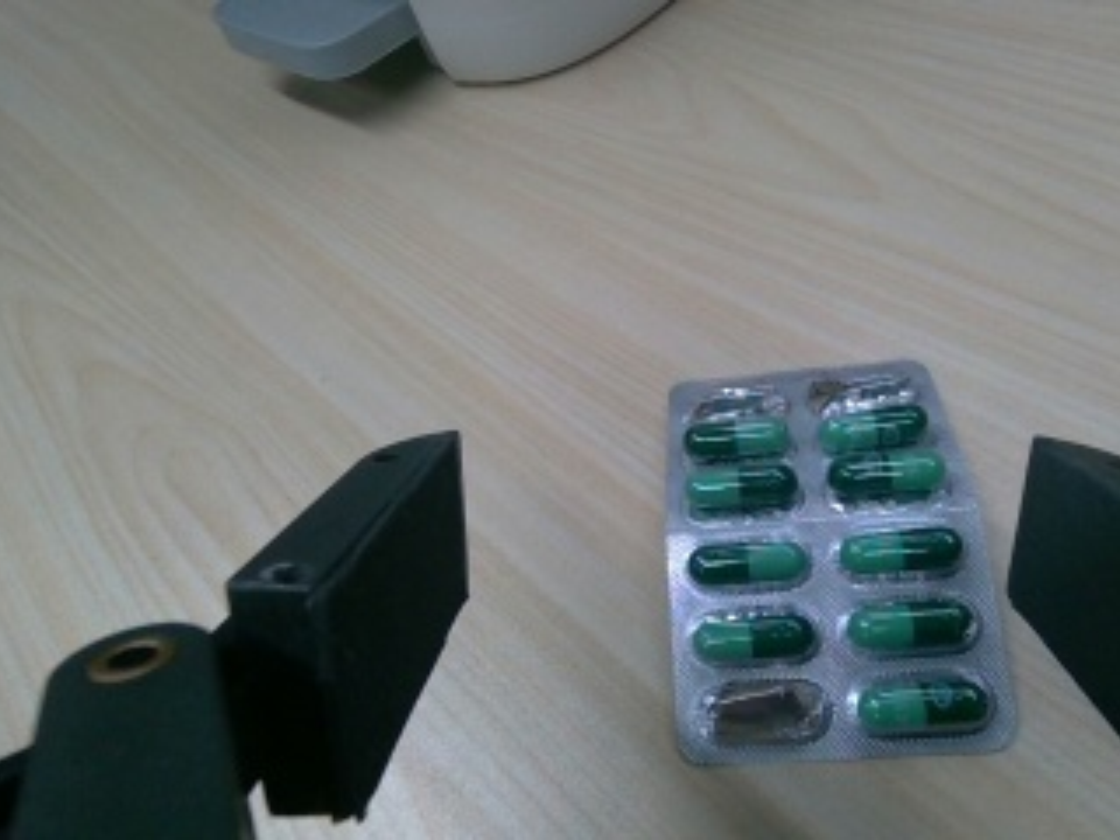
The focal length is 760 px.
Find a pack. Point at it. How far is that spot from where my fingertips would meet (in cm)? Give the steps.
Where the fingertips would meet: at (724, 464), depth ~ 11.2 cm
Pack: at (834, 561), depth ~ 13.7 cm
Forward = object depth - fingertip depth = 13.7 - 11.2 = 2.5 cm
Right of the fingertips ~ 2.2 cm
Down from the fingertips ~ 1.9 cm
Straight-line distance = sqrt(forward**2 + right**2 + down**2) = sqrt(2.5**2 + 2.2**2 + 1.9**2) = 3.8 cm
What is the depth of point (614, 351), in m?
0.18
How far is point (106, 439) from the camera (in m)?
0.19
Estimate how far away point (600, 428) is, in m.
0.17
